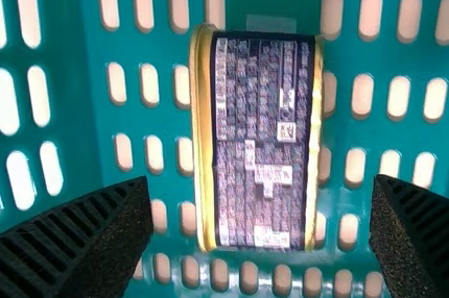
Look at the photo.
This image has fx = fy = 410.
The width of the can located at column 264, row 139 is 4.9 centimeters.
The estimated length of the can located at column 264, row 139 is 8.9 centimeters.
